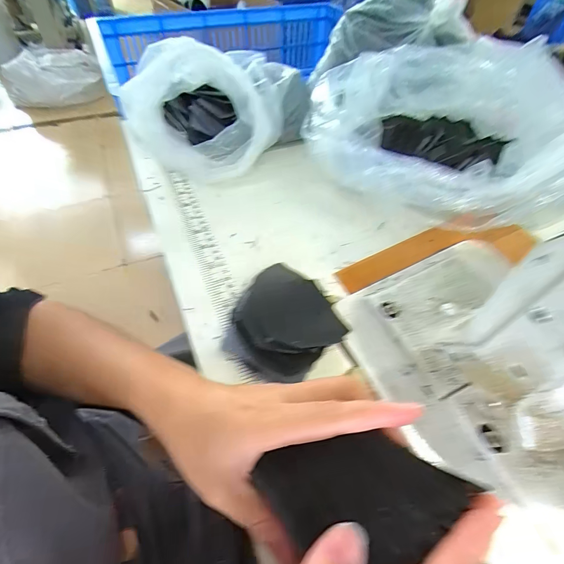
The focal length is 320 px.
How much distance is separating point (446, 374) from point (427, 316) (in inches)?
1.93

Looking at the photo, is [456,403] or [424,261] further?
[424,261]

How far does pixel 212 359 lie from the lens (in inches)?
10.26

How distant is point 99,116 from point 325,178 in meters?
2.13

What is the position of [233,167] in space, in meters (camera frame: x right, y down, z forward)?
(-0.061, -0.145, 0.403)

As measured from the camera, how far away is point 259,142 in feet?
1.32

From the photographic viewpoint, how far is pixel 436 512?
14.7 centimetres

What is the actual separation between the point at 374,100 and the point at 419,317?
33.3 cm

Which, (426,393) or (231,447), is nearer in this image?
(231,447)

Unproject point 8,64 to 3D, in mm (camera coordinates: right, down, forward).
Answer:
(-1659, -1316, 1925)

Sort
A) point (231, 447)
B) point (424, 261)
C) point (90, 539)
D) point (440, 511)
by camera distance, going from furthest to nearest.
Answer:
point (424, 261)
point (90, 539)
point (231, 447)
point (440, 511)

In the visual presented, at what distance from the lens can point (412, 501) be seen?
148 mm

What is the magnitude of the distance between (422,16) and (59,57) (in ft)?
7.25

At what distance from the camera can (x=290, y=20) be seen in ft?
3.00

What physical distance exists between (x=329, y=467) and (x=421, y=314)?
0.16 m

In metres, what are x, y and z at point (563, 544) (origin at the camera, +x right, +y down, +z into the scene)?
(0.162, 0.151, 0.183)

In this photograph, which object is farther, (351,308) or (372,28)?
(372,28)

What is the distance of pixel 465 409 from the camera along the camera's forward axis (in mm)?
227

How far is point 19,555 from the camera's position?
0.15m

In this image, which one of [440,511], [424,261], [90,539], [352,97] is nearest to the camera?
[440,511]

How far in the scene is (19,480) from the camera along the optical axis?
0.568ft

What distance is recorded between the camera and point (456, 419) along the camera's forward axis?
0.744ft

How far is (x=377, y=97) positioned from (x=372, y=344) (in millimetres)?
361
